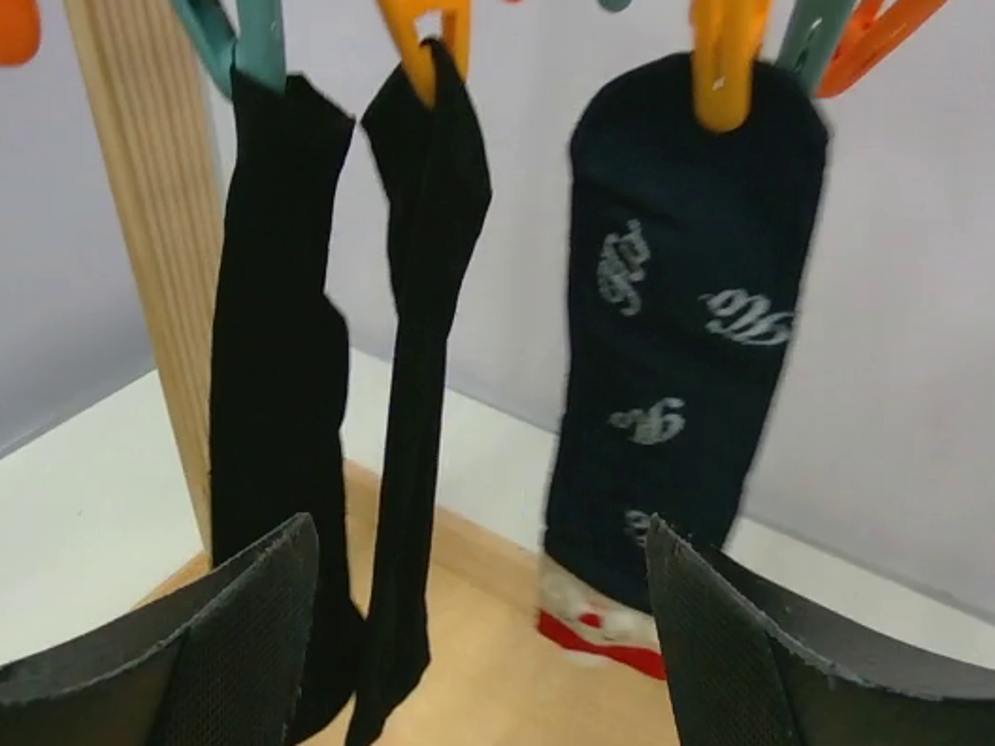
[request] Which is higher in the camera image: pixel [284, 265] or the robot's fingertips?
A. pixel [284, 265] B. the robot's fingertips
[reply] A.
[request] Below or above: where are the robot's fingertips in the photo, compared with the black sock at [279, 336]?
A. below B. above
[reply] A.
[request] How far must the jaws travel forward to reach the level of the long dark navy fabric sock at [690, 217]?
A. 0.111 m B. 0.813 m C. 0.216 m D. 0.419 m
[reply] A.
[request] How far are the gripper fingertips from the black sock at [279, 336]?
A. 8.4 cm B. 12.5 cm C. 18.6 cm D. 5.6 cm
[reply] A.
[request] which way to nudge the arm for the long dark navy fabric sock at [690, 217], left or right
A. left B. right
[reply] B.
